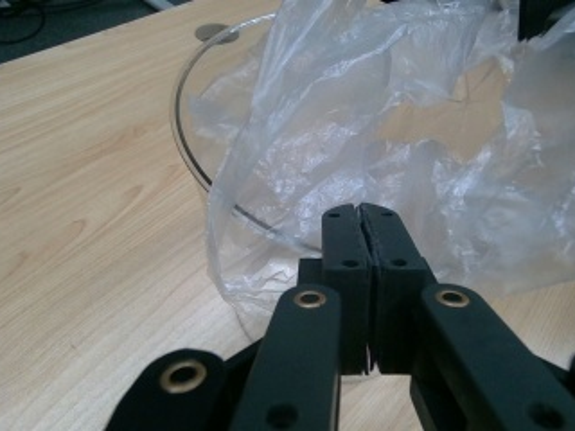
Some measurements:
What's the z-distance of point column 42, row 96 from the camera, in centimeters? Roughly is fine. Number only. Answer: 40
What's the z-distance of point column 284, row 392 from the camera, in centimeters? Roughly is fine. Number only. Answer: 5
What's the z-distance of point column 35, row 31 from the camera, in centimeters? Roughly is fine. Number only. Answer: 169
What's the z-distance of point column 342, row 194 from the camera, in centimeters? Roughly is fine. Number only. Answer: 15
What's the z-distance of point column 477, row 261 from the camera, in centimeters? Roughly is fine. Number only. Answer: 15
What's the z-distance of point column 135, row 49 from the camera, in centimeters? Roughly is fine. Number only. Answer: 46
